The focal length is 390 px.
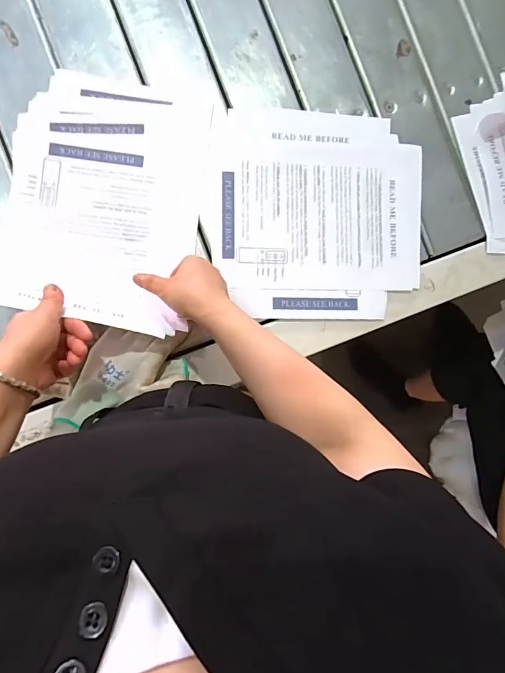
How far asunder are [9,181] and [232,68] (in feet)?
1.117

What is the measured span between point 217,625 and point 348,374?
3.746ft

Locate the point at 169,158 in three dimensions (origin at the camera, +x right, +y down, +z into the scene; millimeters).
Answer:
(-113, -242, 532)

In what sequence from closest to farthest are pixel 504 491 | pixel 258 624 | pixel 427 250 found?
pixel 258 624, pixel 427 250, pixel 504 491

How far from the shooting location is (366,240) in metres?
0.561

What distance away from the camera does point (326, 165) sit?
0.560 m

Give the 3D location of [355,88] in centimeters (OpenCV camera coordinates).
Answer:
(15.0, -36.2, 57.1)

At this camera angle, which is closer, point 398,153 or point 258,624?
point 258,624

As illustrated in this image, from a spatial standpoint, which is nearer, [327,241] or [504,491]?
[327,241]

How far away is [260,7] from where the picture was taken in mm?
565

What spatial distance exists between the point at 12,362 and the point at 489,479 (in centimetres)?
95.6

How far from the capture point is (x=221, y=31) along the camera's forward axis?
1.825ft

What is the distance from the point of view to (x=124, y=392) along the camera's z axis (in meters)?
0.478

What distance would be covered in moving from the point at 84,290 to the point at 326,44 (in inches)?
19.43

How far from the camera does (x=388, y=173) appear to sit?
0.567 metres

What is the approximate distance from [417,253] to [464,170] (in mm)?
153

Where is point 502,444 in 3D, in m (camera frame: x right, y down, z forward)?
(0.519, 0.223, 0.813)

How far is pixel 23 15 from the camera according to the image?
1.737 feet

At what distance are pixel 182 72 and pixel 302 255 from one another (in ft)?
0.999

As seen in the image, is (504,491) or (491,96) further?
(504,491)

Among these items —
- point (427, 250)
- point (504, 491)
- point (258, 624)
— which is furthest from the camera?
point (504, 491)

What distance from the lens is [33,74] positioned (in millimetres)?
524

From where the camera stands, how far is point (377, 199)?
0.568 metres
